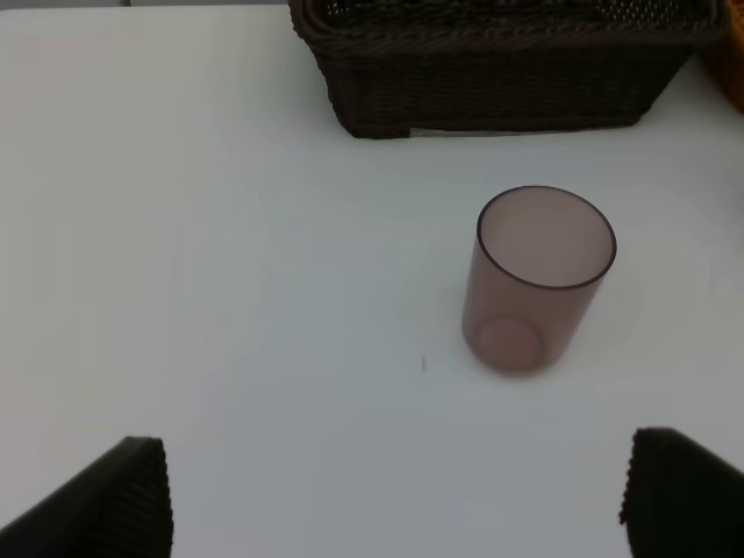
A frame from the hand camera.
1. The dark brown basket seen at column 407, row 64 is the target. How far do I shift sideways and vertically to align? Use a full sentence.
Centering the claw on the dark brown basket means moving it 0.019m to the right and 0.026m up.
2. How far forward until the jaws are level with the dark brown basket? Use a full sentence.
Along the tool axis, the dark brown basket sits beyond the tool tip by 0.384m.
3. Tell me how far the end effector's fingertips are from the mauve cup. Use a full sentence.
Right now, the mauve cup is 0.284m from the gripper tips.
